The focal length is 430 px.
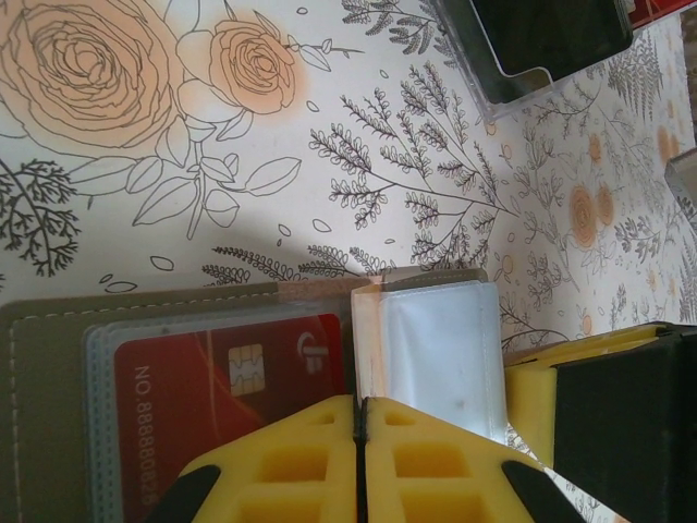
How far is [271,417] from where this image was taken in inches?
3.97

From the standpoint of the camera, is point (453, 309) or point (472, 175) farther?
point (472, 175)

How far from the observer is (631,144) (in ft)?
1.084

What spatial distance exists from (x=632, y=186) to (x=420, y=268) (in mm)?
261

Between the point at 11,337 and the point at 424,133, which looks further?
the point at 424,133

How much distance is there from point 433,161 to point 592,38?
2.99 inches

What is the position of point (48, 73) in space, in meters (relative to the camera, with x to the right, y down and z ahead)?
(-0.063, -0.039, 0.087)

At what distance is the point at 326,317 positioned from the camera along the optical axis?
0.116 metres

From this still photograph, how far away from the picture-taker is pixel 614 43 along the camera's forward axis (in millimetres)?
160

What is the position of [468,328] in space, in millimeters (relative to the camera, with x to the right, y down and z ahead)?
(42, 24, 152)

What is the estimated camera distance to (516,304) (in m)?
0.200

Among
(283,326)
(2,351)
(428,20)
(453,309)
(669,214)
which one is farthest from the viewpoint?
(669,214)

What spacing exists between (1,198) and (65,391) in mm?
39

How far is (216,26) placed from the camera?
0.111 metres

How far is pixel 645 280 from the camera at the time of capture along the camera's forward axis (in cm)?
32.9

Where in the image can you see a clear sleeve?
(437, 349)

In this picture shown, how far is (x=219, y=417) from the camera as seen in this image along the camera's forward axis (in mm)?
93

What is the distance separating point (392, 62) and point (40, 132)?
0.115 metres
